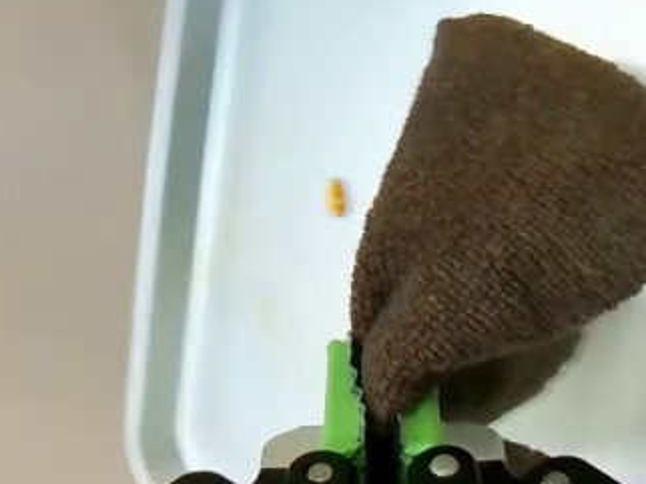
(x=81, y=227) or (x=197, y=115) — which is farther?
(x=81, y=227)

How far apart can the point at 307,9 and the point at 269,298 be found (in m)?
0.14

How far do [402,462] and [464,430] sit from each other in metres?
0.01

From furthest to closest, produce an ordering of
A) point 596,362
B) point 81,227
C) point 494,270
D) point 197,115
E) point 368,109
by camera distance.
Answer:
point 81,227 → point 197,115 → point 368,109 → point 596,362 → point 494,270

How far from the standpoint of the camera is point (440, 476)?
3.88 inches

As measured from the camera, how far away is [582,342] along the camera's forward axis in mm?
274

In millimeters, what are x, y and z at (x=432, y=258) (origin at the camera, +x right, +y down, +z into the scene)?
(17, 3, 116)

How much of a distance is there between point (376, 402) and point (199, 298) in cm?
27.2

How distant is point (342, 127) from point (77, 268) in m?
0.20

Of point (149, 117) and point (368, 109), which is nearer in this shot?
point (368, 109)

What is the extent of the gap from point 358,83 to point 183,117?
0.306 ft

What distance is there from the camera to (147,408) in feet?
1.23

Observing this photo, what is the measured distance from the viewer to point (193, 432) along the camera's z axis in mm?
390

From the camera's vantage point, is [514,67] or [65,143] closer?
[514,67]

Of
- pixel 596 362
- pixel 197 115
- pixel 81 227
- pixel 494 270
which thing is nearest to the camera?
pixel 494 270

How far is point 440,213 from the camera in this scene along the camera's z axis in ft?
0.39

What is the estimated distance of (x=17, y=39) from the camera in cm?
45.7

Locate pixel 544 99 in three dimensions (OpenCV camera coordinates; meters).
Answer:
(0.039, -0.024, 0.122)

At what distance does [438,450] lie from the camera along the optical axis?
0.10 m

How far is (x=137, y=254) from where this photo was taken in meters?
0.40

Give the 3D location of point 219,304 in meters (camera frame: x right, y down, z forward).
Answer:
(-0.052, 0.032, 0.372)

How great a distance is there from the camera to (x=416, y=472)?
100 millimetres

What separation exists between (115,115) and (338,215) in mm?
158
